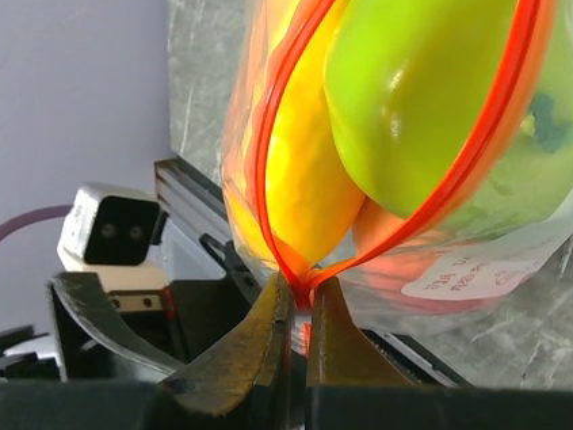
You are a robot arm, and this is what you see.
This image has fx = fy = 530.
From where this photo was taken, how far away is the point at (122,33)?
Around 623 mm
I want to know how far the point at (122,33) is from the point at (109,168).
Around 165 mm
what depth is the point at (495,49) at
Around 139 mm
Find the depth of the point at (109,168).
Around 682 mm
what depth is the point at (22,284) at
Around 683 mm
